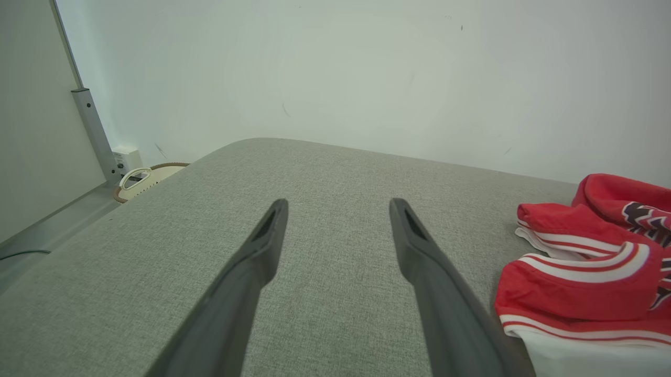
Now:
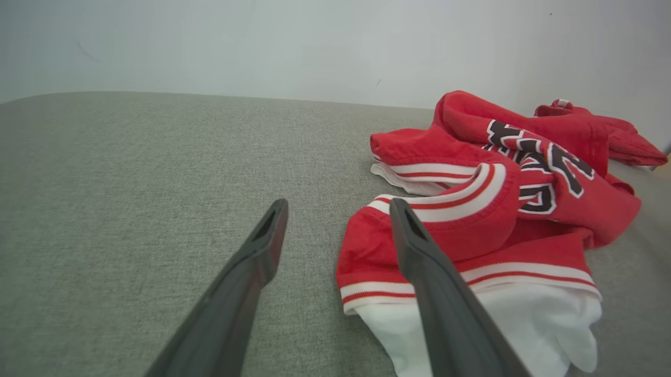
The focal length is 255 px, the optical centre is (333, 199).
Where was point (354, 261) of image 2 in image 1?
[508, 299]
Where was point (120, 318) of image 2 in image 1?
[353, 292]
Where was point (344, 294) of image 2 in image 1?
[502, 320]
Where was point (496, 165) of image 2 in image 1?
[640, 245]
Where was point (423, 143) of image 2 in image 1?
[571, 219]
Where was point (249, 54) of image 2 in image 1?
[397, 119]
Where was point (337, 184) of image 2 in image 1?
[487, 238]
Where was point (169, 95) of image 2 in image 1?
[345, 149]
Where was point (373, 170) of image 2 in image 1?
[517, 233]
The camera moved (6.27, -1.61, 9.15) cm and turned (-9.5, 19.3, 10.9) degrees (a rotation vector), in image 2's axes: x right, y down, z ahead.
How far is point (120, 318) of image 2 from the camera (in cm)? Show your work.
Same point in image 1: (353, 292)
Lens distortion: too large to triangulate
Depth ≈ 12.3 cm
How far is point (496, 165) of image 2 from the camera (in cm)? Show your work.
Same point in image 1: (640, 245)
Lens distortion: too large to triangulate
Depth ≈ 15.4 cm
